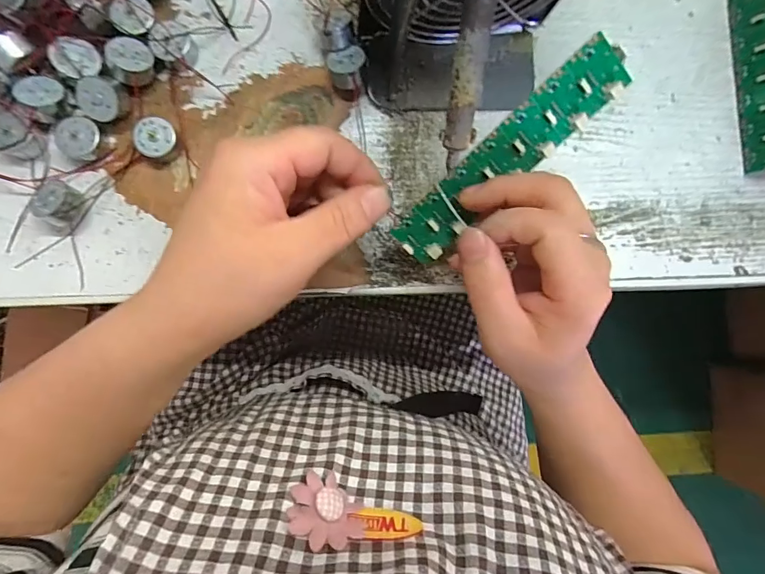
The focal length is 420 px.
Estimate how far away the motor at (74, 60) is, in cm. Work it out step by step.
Edges: (47, 58), (102, 58)
Real size ≈ 3.1 cm
Size in the image = 102 − 47 = 55 px
Distance from the camera = focal length × real size ÷ size in the image = 420 × 3.1 ÷ 55 = 23.7 cm
